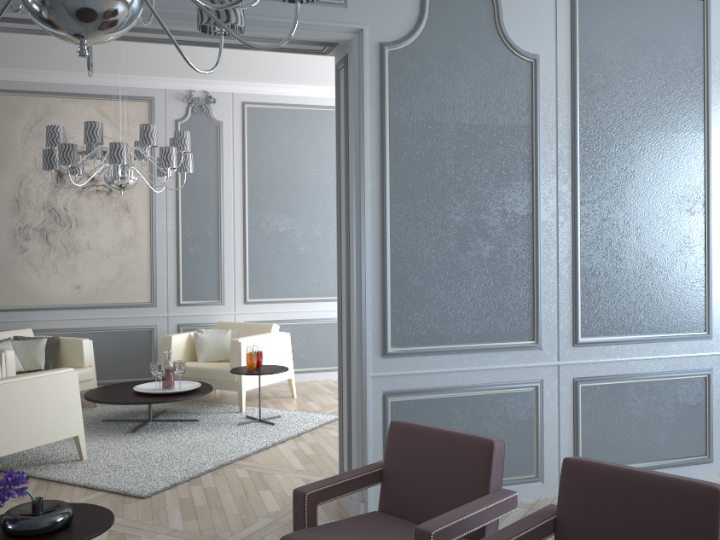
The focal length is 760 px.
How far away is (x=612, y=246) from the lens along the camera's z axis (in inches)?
150

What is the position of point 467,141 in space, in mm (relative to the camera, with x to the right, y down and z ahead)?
(513, -613, 3572)

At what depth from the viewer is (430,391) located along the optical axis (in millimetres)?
3544

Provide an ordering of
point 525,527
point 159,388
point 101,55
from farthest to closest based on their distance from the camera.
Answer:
1. point 101,55
2. point 159,388
3. point 525,527

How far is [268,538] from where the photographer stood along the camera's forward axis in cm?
328

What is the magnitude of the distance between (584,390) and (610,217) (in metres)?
0.88

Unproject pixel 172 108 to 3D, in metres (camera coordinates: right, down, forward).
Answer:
(-1.66, -1.43, 6.71)

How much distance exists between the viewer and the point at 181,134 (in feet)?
17.1

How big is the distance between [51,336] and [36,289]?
0.55 metres

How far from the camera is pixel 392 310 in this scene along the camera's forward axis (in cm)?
349

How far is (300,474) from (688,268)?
236 centimetres

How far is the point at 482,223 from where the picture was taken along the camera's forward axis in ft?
11.8

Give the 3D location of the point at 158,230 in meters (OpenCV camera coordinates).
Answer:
(-1.77, -0.35, 6.71)

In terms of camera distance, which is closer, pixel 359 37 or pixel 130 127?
pixel 359 37

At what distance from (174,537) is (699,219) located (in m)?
3.03

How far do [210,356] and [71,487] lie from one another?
2246 millimetres

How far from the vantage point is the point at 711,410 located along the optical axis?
13.1ft

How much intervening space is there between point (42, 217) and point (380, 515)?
4.91m

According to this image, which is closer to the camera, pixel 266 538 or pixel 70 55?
pixel 266 538

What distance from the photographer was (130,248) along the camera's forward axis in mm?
6644

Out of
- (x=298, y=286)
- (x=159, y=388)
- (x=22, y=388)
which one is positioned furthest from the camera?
(x=298, y=286)

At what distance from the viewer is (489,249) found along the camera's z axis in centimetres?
362
